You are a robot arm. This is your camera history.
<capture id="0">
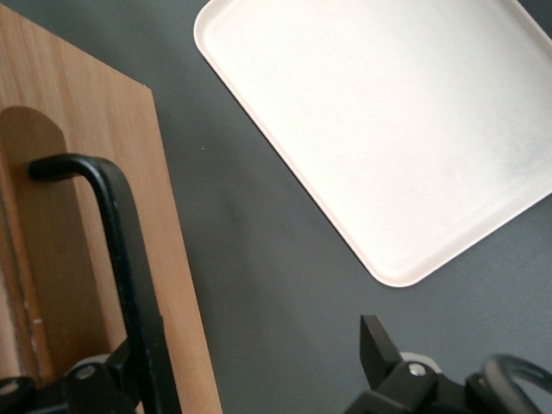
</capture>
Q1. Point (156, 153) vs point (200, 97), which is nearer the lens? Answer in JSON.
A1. {"answer": "point (156, 153)"}

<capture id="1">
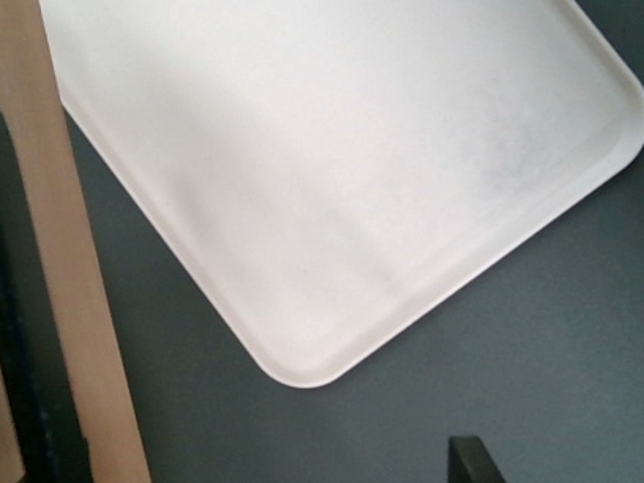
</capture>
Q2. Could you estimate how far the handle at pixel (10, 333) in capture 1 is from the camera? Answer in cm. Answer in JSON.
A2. {"answer_cm": 11.1}

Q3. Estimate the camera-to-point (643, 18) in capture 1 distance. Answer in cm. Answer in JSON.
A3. {"answer_cm": 34.3}

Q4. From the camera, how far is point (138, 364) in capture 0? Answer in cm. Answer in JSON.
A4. {"answer_cm": 11.4}

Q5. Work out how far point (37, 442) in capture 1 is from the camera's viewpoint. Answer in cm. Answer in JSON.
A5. {"answer_cm": 11.3}

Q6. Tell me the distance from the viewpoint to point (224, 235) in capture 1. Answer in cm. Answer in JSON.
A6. {"answer_cm": 37.6}

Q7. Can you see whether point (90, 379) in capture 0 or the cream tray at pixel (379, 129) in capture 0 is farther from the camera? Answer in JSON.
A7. {"answer": "cream tray at pixel (379, 129) in capture 0"}

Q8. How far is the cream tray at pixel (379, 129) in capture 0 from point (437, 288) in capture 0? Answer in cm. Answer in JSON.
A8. {"answer_cm": 18.1}

